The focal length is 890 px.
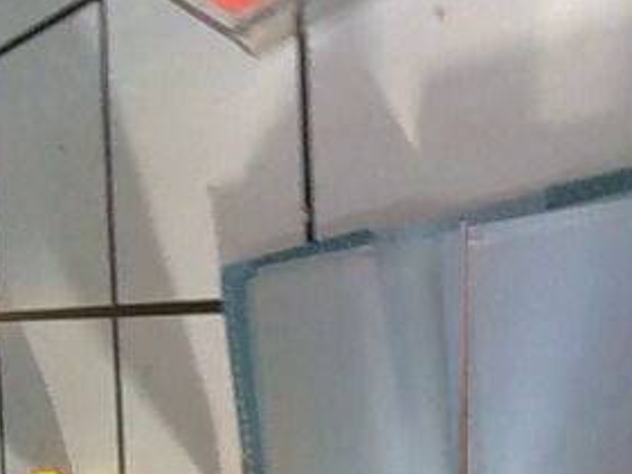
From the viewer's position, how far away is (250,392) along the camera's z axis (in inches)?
8.85

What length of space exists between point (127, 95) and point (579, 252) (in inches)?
6.92

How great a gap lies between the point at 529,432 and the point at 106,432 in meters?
0.175

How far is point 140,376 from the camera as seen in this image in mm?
276

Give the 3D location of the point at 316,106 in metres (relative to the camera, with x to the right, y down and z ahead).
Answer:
(0.001, -0.030, 0.212)

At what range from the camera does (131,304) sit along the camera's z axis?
0.281 metres

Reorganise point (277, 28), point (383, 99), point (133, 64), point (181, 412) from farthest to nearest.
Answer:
point (133, 64)
point (181, 412)
point (277, 28)
point (383, 99)

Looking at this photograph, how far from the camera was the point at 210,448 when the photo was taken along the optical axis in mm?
245

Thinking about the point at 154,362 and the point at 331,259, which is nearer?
the point at 331,259

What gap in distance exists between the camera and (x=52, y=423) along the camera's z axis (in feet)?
1.065

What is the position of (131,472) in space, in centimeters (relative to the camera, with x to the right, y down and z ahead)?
(-5.7, 7.4, 28.0)

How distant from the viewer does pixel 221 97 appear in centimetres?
24.3

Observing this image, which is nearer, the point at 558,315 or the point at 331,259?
the point at 558,315

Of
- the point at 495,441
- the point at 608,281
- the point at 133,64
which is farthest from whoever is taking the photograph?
the point at 133,64

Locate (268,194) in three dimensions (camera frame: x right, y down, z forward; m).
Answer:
(-0.011, -0.010, 0.226)

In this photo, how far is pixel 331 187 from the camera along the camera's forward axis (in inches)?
8.14

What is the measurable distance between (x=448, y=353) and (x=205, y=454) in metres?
0.100

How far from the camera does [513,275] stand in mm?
160

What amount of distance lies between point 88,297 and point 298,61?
126mm

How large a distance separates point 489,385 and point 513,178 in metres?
0.040

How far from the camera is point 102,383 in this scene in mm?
296

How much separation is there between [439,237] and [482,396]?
1.32 inches

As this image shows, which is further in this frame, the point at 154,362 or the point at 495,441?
the point at 154,362
